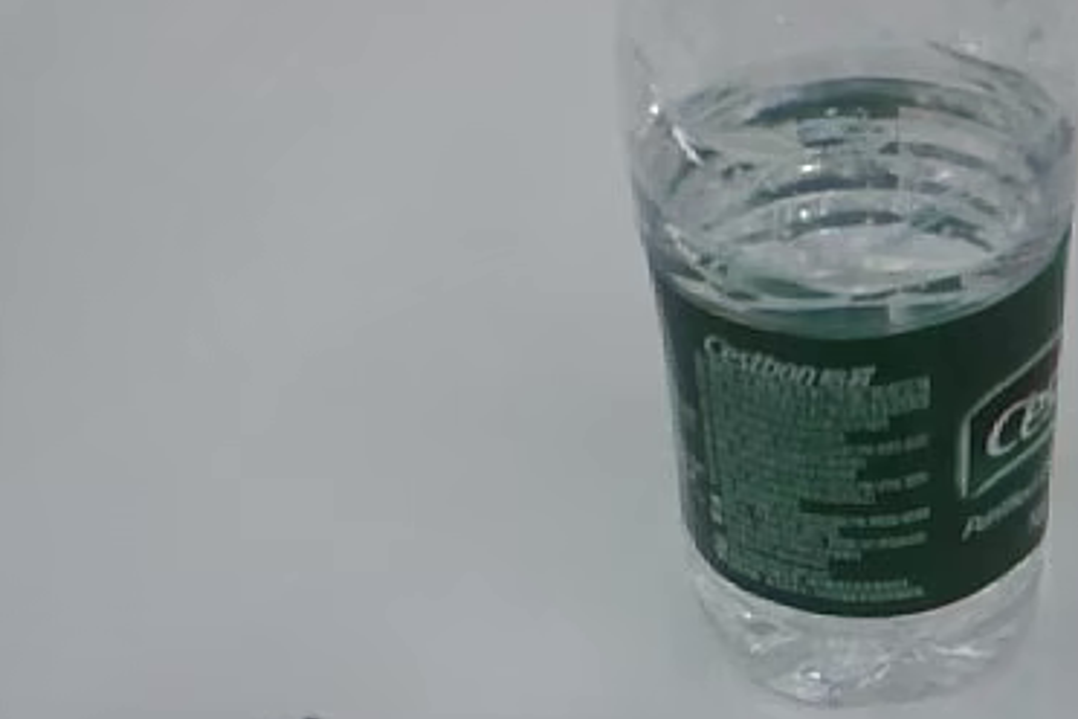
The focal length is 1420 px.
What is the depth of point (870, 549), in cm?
20.3
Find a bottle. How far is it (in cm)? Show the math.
Pixel: (865, 323)
Opposite edges: (650, 265), (1064, 265)
Span in pixels = 1064 − 650 = 414 px
Physical span ≈ 5.4 cm
Distance from the camera = focal length × physical span / span in pixels = 1420 × 5.4 / 414 = 18.5 cm
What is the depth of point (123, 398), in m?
0.31
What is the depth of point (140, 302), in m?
0.33
